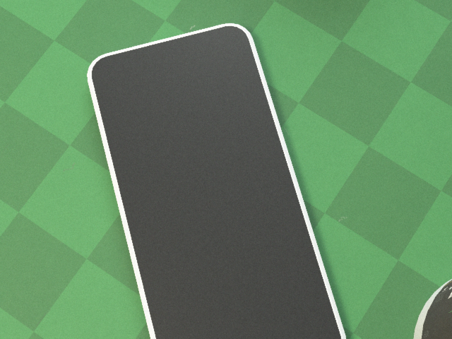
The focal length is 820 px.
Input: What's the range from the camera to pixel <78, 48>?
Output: 35.8 centimetres
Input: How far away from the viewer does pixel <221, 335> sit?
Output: 31.4 centimetres
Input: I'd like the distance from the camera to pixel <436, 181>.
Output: 33.9 centimetres
